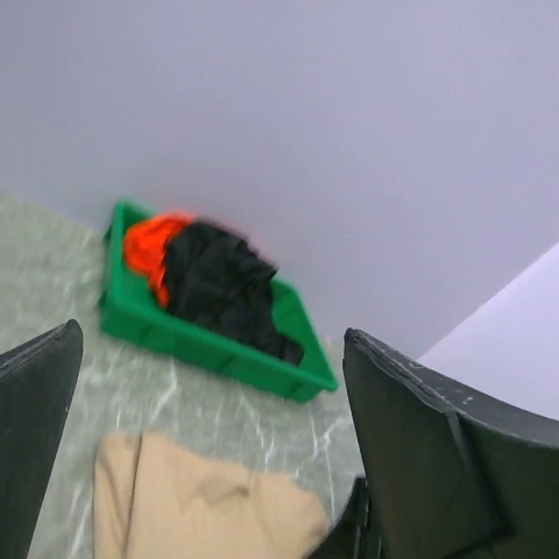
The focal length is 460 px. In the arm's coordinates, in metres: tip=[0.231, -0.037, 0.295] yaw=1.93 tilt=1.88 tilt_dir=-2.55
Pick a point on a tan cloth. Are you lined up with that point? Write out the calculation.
Tan cloth: pixel (167, 501)
Going straight down, the gripper lands: below the image
Error right in the image ~ 0.128 m
Error up in the image ~ 0.157 m
Image right, in the arm's axes = (cos(yaw), sin(yaw)) = (cos(1.93), sin(1.93)) = (-0.352, 0.936)
Image up, in the arm's axes = (-sin(yaw), cos(yaw)) = (-0.936, -0.352)
Move = error right * image right + error up * image up = 0.128 * (-0.352, 0.936) + 0.157 * (-0.936, -0.352) = (-0.192, 0.065) m
New position = tip + move = (0.231, -0.037) + (-0.192, 0.065) = (0.039, 0.028) m
Distance to move = sqrt((-0.192)**2 + 0.065**2) = 0.203 m
Lined up (within 0.02 m)? 0.203 >= 0.02, so no
